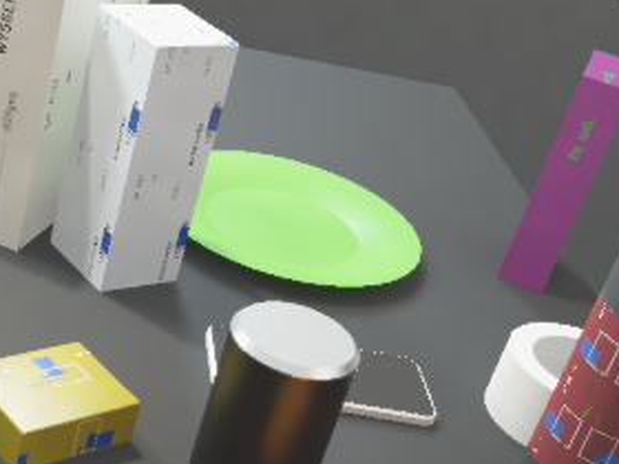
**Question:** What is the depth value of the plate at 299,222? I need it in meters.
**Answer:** about 1.089 meters

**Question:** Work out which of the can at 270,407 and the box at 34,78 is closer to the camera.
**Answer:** the can

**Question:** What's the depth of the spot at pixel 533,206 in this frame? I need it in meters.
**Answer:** about 1.078 meters

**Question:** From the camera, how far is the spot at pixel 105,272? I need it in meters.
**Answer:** about 0.891 meters

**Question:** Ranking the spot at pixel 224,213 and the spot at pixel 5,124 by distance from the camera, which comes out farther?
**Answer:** the spot at pixel 224,213

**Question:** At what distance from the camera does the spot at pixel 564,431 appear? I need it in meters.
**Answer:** about 0.771 meters

